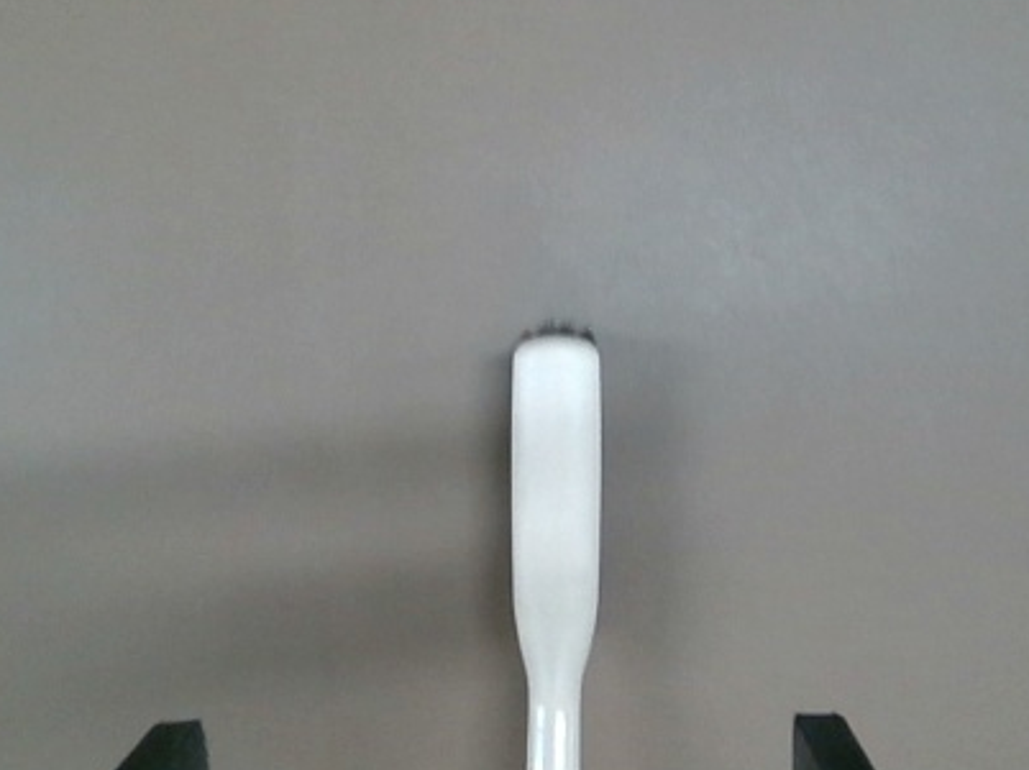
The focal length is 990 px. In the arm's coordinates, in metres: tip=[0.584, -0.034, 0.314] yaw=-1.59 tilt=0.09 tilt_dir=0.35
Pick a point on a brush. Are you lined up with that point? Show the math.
Brush: pixel (554, 523)
Where the gripper would land: (557, 488)
Error right in the image ~ -0.002 m
Error up in the image ~ -0.016 m
Image right, in the arm's axes = (cos(yaw), sin(yaw)) = (cos(-1.59), sin(-1.59)) = (-0.019, -1.000)
Image up, in the arm's axes = (-sin(yaw), cos(yaw)) = (1.000, -0.019)
Move = error right * image right + error up * image up = -0.002 * (-0.019, -1.000) + (-0.016) * (1.000, -0.019) = (-0.016, 0.002) m
New position = tip + move = (0.584, -0.034) + (-0.016, 0.002) = (0.568, -0.032) m
Distance to move = sqrt((-0.016)**2 + 0.002**2) = 0.016 m
Lined up (within 0.02 m)? 0.016 < 0.02, so yes
